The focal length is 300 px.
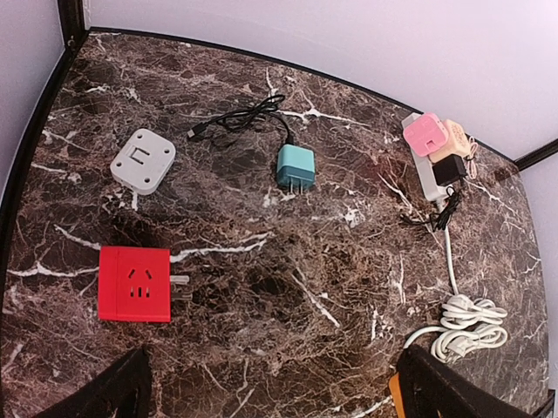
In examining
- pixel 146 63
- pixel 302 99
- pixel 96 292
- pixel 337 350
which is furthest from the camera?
pixel 302 99

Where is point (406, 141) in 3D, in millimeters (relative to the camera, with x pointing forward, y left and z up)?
(485, -240, 122)

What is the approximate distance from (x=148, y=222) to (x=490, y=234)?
62.4 cm

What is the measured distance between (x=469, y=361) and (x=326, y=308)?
311 millimetres

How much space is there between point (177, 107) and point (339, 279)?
28.8 centimetres

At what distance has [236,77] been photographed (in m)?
0.393

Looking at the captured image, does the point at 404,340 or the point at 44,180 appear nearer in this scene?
the point at 44,180

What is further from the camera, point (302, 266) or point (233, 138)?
point (233, 138)

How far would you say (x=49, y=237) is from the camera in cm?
24.4

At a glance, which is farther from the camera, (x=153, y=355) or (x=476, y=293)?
(x=476, y=293)

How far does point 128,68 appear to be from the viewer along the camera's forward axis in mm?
337

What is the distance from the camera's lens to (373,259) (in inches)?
14.70

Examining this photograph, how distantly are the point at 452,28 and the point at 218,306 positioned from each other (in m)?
0.537

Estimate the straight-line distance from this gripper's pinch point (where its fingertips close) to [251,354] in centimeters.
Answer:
21.1

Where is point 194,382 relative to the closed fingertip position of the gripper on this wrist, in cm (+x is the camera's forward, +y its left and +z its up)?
(15.9, 7.7, -11.3)

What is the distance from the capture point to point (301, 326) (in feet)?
1.016

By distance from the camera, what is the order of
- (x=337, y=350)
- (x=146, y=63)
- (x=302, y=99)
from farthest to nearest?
(x=302, y=99)
(x=146, y=63)
(x=337, y=350)

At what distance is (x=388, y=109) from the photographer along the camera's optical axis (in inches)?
19.59

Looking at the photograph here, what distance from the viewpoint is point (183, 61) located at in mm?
371

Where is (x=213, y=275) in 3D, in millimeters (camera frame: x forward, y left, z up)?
(295, 59, -66)

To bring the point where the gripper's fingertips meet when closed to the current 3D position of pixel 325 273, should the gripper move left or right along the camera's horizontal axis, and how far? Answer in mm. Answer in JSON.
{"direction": "right", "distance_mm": 61}

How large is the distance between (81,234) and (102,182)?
0.060 meters

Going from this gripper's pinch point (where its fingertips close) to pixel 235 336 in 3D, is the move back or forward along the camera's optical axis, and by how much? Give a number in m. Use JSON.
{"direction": "forward", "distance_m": 0.190}

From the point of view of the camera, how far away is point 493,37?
0.364m

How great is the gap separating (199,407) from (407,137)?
1.524ft

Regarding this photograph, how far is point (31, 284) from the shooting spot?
0.730 ft

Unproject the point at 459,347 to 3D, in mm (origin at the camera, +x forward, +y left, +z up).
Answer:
(339, -270, -196)
